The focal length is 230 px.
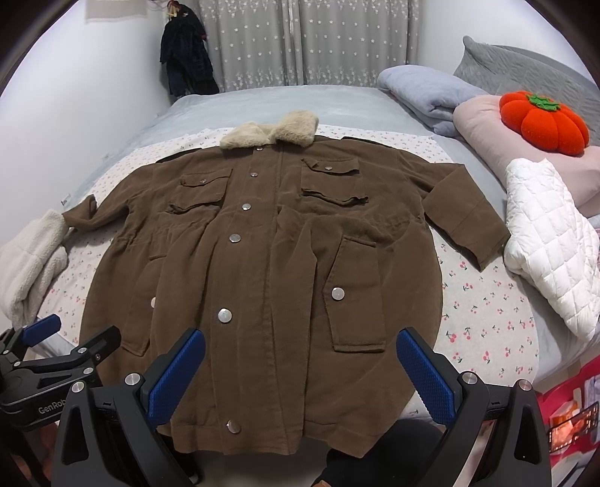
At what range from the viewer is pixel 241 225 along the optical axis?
32.3 cm

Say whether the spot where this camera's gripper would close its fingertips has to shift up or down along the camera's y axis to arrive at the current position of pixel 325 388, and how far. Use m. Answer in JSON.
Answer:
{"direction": "down", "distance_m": 0.082}

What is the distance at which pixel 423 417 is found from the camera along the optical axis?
0.180m

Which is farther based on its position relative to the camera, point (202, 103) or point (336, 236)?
point (202, 103)

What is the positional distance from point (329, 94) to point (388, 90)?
0.414 metres

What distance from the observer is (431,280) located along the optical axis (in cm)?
25.2

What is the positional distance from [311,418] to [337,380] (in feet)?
0.148

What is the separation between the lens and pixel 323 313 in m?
0.230

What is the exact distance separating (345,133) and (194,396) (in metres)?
0.707

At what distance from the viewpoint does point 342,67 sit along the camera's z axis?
64.98 inches

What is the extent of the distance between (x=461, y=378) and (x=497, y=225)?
1.314 ft

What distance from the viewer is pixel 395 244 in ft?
0.967

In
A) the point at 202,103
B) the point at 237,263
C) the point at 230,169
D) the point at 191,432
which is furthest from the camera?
the point at 202,103

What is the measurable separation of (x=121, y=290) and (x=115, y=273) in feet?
0.135

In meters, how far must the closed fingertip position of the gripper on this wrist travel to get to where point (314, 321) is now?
0.100

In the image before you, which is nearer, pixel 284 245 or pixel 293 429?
pixel 293 429

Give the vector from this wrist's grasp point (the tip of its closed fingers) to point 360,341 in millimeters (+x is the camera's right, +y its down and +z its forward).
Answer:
(55, 41, 83)

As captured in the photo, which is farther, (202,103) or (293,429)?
(202,103)

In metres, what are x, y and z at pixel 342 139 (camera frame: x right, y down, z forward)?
(0.095, -0.291, 0.492)

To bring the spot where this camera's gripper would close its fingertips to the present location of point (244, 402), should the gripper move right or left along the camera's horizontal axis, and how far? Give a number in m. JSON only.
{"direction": "left", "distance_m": 0.054}

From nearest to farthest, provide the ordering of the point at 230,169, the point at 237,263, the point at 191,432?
1. the point at 191,432
2. the point at 237,263
3. the point at 230,169

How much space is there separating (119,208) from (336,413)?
0.534 meters

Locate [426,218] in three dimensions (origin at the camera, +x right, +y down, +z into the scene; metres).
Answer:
(0.219, -0.076, 0.364)

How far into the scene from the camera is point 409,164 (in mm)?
423

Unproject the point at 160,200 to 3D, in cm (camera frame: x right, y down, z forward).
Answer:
(-27.7, -12.1, 38.2)

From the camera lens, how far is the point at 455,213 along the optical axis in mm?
345

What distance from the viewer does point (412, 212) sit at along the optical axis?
12.75 inches
